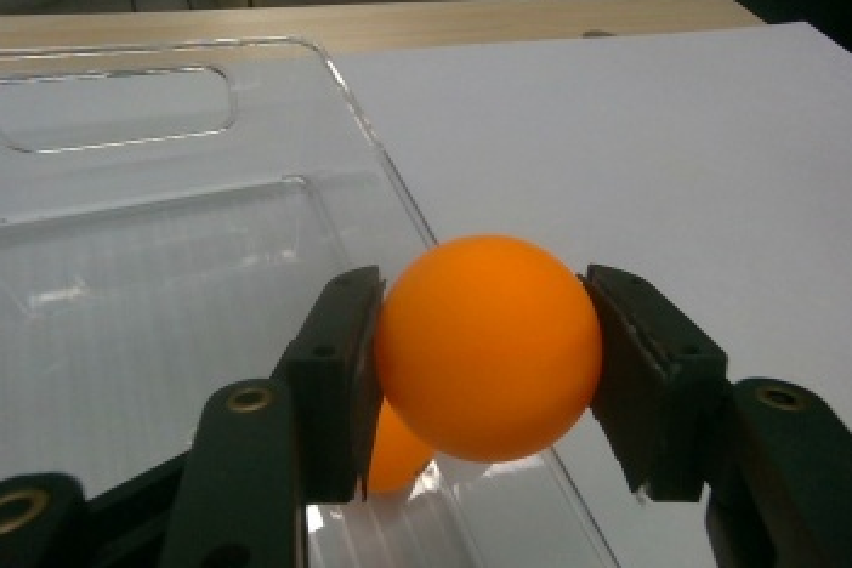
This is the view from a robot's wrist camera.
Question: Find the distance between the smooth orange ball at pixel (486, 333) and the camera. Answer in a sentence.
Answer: The photo places the smooth orange ball at pixel (486, 333) at a depth of 6.9 centimeters.

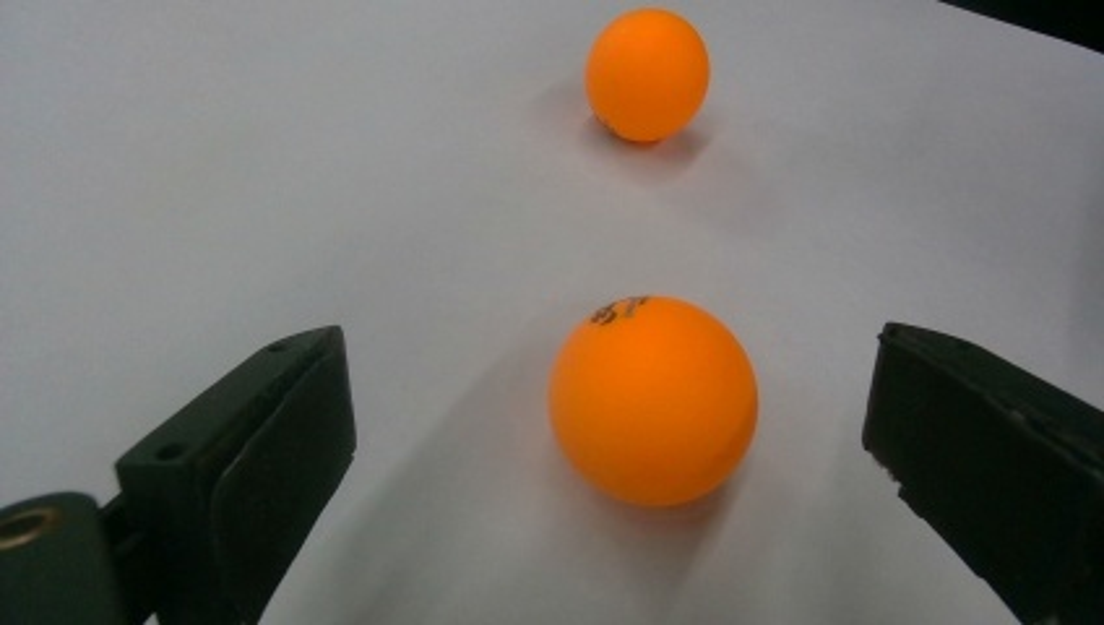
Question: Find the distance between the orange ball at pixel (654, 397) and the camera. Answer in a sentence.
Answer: The photo places the orange ball at pixel (654, 397) at a depth of 9.4 centimeters.

